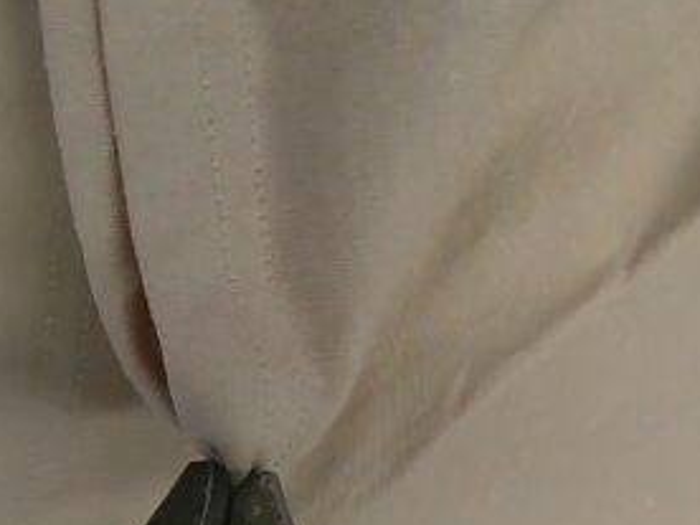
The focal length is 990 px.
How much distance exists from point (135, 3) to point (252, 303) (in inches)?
1.94

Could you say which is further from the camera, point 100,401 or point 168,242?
point 100,401

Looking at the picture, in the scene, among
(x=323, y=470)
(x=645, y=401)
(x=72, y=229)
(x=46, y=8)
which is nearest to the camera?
(x=46, y=8)

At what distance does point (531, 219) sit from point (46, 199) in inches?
3.62

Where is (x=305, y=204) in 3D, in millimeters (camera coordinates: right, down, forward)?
(-7, -9, 161)

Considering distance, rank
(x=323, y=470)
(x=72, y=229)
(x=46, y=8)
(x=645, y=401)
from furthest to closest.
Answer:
(x=645, y=401) > (x=323, y=470) > (x=72, y=229) > (x=46, y=8)

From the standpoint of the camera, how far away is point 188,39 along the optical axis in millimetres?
154

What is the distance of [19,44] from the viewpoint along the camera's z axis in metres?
0.154

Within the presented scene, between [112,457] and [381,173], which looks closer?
[381,173]

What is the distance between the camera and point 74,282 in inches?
6.70

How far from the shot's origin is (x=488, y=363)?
0.205m

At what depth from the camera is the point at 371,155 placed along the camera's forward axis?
160 mm

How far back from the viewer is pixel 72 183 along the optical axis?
0.152 m

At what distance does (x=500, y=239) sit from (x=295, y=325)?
0.053 metres

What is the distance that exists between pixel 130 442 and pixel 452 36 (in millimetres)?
94

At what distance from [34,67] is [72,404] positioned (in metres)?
0.061

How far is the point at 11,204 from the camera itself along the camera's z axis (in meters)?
0.161

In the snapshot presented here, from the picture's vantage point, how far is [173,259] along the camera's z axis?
154mm

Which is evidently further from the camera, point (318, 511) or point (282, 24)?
point (318, 511)

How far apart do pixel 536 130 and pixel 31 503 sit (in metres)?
0.118

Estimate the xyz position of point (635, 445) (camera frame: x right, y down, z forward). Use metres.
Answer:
(0.066, 0.043, 0.233)

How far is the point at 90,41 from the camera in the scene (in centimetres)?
14.9

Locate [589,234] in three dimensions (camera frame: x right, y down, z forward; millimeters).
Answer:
(48, -5, 203)
